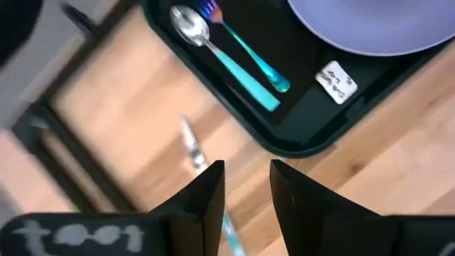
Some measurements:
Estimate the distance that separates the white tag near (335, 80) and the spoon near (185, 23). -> roughly 22.9 cm
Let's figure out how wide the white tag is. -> roughly 3.5 cm
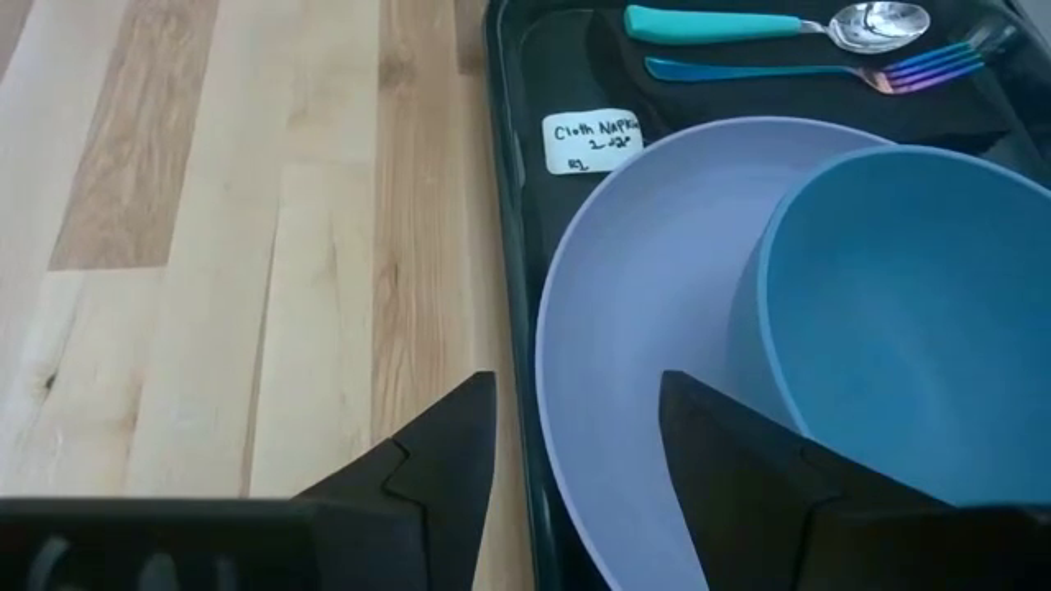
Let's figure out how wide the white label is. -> roughly 5.1 cm
